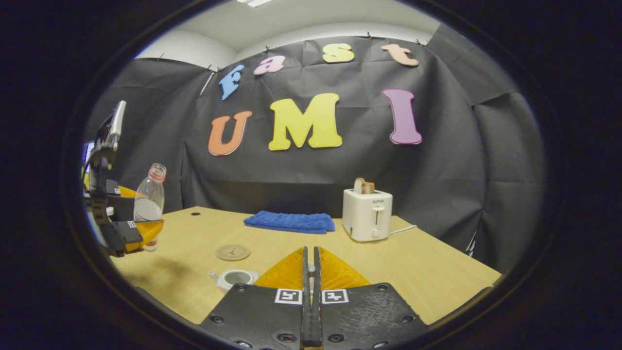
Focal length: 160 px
Along the camera's viewing axis, the point at x=290, y=234 is 0.553 m out.
The range from the camera to the point at x=433, y=250 is 0.315 m.
The point at x=347, y=168 lies at a distance from the point at x=251, y=147 of about 0.518 m.
The range from the camera to the point at x=346, y=124 is 0.655 m.
The scene depth at the point at x=276, y=240 is 0.494 m.
For the point at x=347, y=168 versus the point at x=251, y=147, closer to the camera is the point at x=347, y=168.
The depth of the point at x=420, y=199 is 0.596 m.
A straight line from the point at x=276, y=240 to the point at x=433, y=250 would be 0.490 m long.
